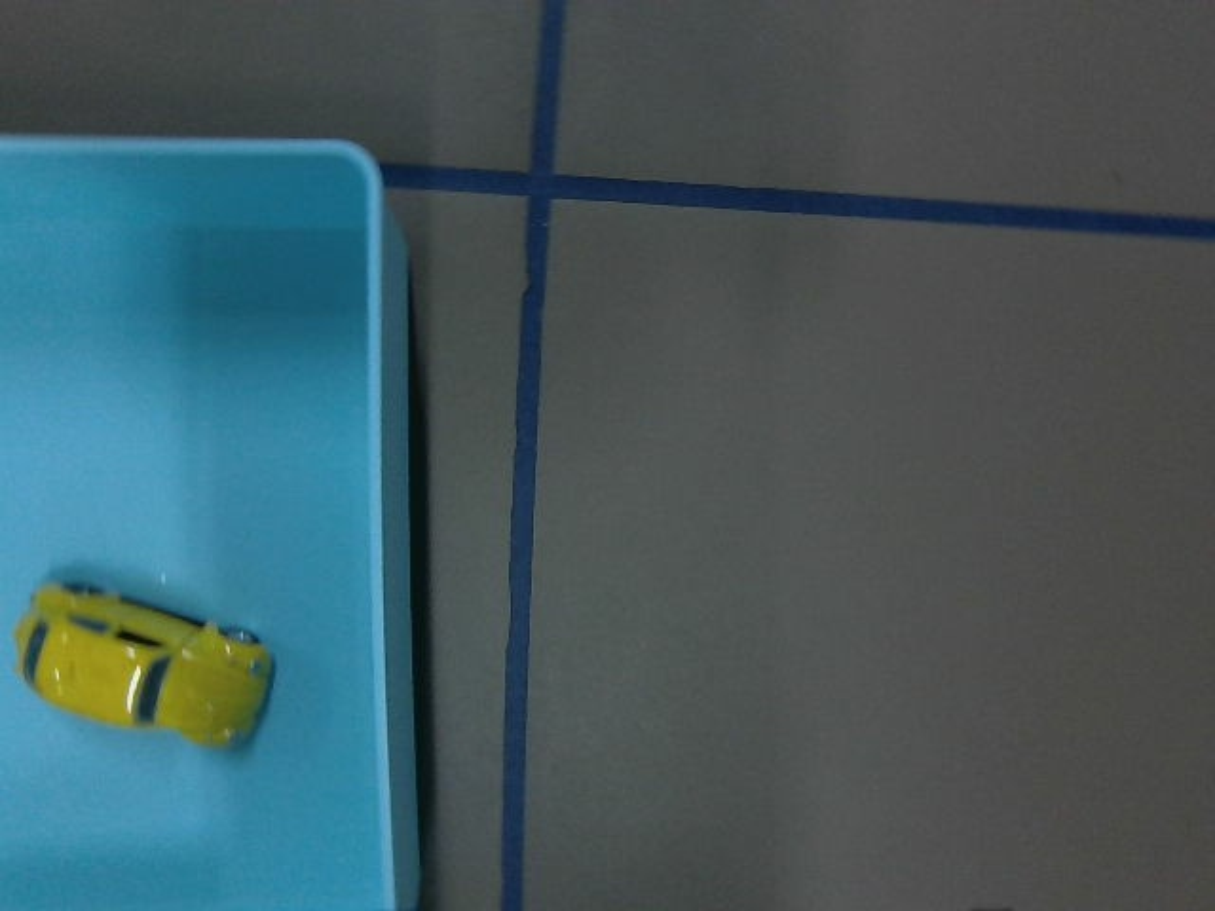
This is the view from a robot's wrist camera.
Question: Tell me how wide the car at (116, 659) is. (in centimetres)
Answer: 5.0 cm

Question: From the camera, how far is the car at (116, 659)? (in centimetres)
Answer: 35.4 cm

